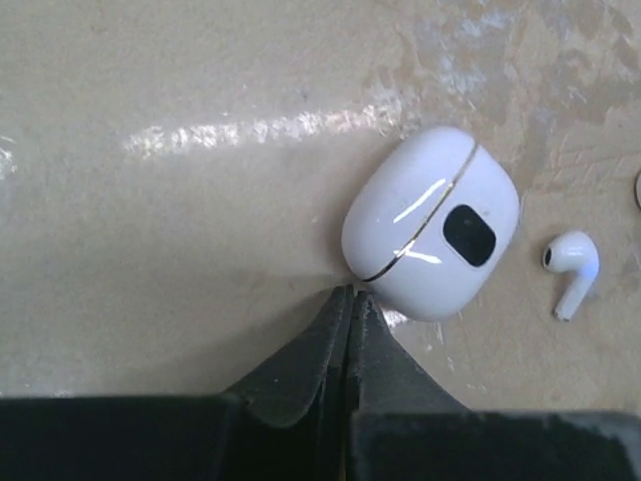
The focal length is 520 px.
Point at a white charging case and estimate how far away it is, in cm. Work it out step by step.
Pixel: (431, 223)
Edges: (381, 295), (485, 148)
Span in the image = √((485 − 381)² + (295 − 148)²) = 180 px
Real span ≈ 5.1 cm
Depth = focal length × real span ÷ span in the image = 520 × 5.1 ÷ 180 = 14.7 cm
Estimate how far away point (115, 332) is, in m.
0.127
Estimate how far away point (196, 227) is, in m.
0.136
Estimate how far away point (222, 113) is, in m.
0.139
